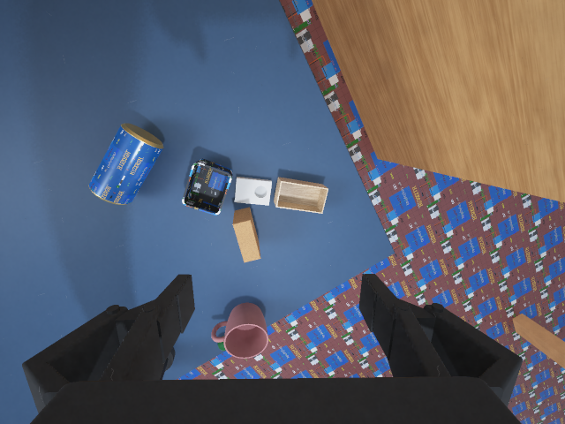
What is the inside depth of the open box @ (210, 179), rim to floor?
0.05 metres

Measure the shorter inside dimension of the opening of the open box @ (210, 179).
0.06 metres

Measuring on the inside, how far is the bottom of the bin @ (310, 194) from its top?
0.04 metres

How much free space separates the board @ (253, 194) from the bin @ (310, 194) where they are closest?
0.01 metres

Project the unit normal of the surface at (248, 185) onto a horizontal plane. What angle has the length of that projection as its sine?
0°

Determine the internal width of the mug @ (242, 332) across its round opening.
0.09 metres

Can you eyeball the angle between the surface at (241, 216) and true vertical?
0°

